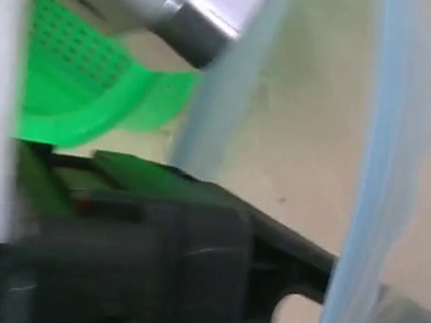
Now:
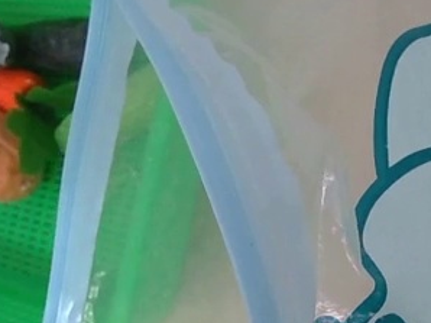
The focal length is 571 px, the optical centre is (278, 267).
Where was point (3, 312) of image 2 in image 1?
out of view
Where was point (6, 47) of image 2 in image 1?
out of view
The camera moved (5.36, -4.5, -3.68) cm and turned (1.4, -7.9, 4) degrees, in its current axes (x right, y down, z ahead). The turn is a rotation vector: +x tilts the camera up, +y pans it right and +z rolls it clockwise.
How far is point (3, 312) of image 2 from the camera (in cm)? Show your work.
Same point in image 1: out of view, so can't triangulate
Depth by eye: about 38.6 cm
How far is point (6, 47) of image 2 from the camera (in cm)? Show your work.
Same point in image 1: out of view, so can't triangulate
Depth by eye: about 38.5 cm
